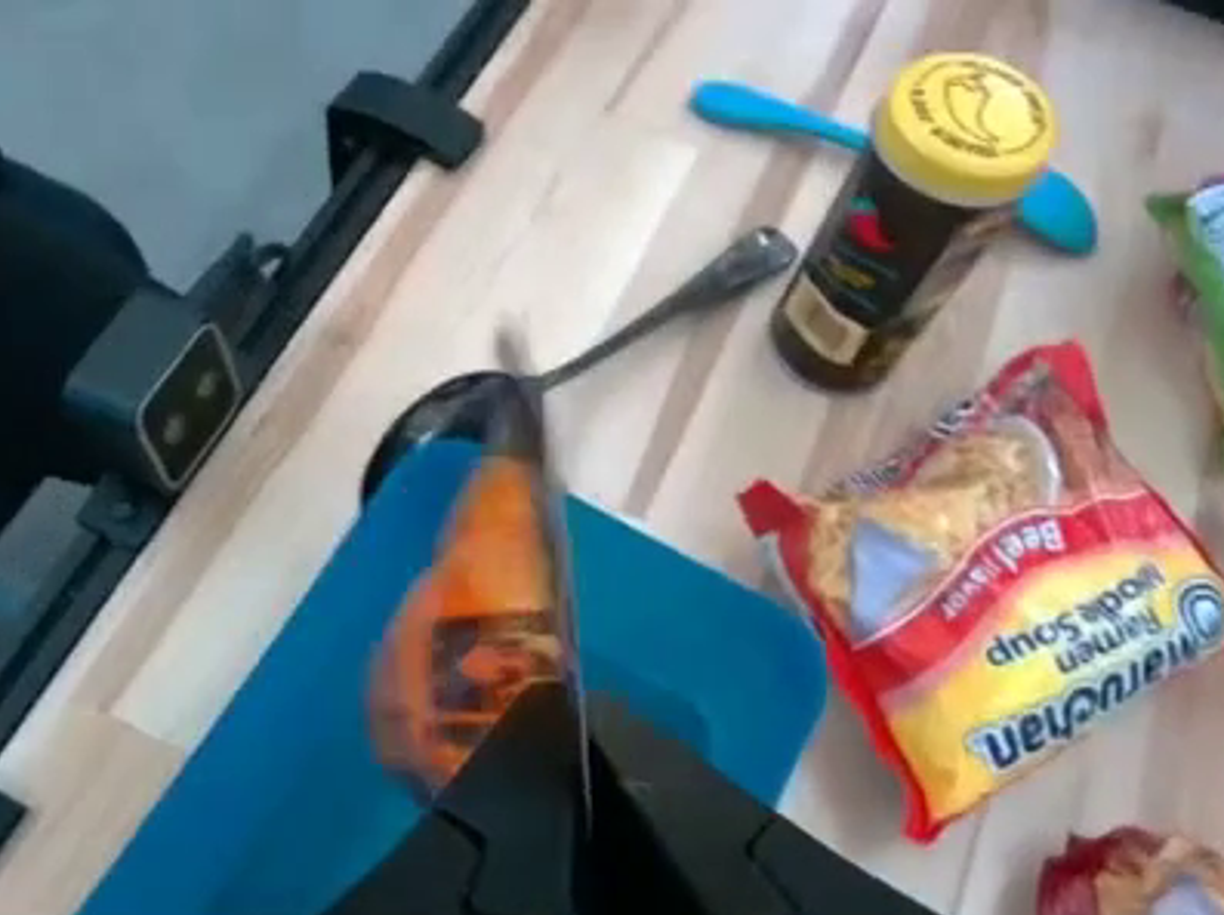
Question: Work out how far the container near (963, 121) is from the camera's viewpoint.
1. 17.3 cm 2. 27.6 cm 3. 10.9 cm
Answer: 2.

Question: Edge to edge, how wide is the container near (963, 121)?
1. 4.7 cm 2. 2.2 cm
Answer: 1.

Question: How long is the container near (963, 121), as best you can tell?
1. 18.6 cm 2. 11.4 cm
Answer: 2.

Question: Checking: how far is the packet near (1012, 589) from my camera right now?
1. 29.2 cm 2. 14.3 cm
Answer: 1.

Question: Can you measure the packet near (1012, 589) to the container near (963, 121)?
1. 19.8 cm 2. 13.4 cm 3. 6.1 cm 4. 9.0 cm
Answer: 2.

